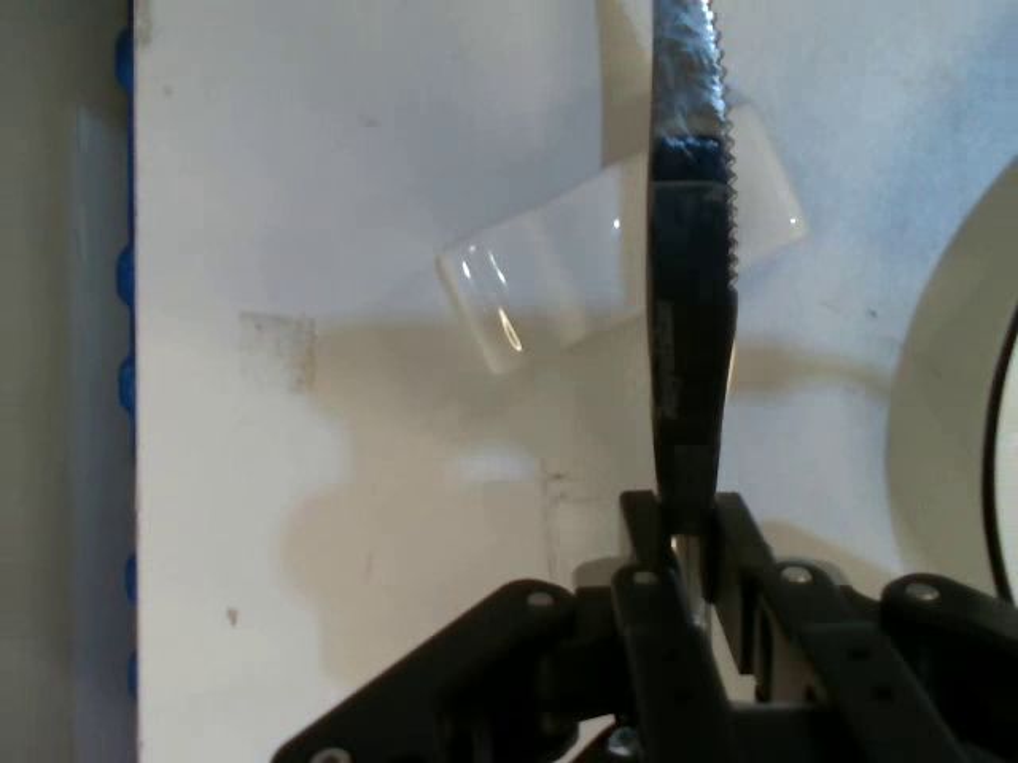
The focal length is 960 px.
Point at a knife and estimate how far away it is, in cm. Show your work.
Pixel: (691, 199)
Endpoints: (648, 267), (734, 267)
Size in the image = 734 − 648 = 86 px
Real size ≈ 1.3 cm
Depth = focal length × real size ÷ size in the image = 960 × 1.3 ÷ 86 = 14.5 cm
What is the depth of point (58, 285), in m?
0.536
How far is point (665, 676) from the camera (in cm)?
10.7
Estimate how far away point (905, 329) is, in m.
0.208
